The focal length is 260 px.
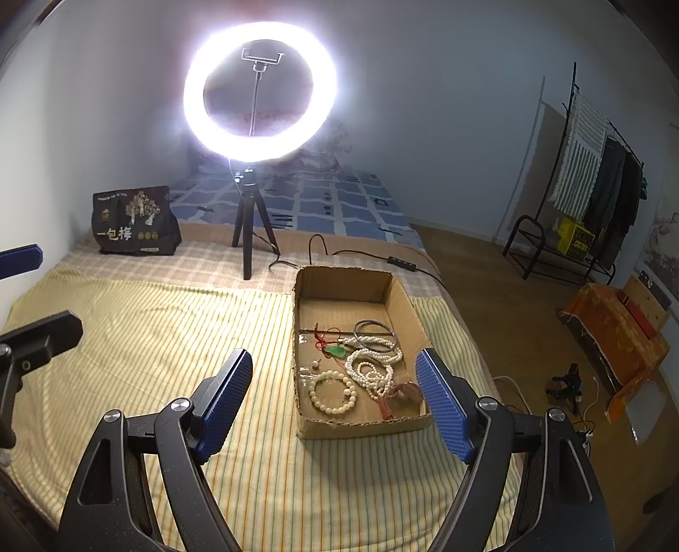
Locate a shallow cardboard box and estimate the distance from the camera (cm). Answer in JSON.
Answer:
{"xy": [310, 425], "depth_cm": 22.1}

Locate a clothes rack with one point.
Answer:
[594,191]

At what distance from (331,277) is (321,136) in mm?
851

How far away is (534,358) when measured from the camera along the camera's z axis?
852 millimetres

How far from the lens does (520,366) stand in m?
0.813

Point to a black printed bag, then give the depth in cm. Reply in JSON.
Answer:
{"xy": [134, 223], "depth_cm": 43.7}

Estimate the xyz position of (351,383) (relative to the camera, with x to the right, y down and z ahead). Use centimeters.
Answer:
(2.2, 12.5, 30.6)

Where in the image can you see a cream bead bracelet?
(333, 395)

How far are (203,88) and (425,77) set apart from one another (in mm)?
1518

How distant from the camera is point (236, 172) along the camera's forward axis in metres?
0.420

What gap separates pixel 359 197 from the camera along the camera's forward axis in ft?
3.436

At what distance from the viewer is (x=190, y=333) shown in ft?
1.114

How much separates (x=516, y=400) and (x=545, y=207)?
68.63 inches

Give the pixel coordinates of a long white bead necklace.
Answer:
(374, 372)

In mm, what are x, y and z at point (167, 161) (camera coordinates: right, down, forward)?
(-706, -511, 856)

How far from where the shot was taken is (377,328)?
1.331ft

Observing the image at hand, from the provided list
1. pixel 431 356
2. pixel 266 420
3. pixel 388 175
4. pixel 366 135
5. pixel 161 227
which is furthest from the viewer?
pixel 388 175

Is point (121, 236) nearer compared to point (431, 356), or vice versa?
point (431, 356)

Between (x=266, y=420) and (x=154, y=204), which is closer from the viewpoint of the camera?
(x=266, y=420)

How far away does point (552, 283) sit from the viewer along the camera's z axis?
4.849 feet

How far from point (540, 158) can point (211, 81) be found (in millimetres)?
2230

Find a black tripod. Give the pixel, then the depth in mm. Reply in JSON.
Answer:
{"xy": [248, 238], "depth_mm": 465}

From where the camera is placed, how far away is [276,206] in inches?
32.57
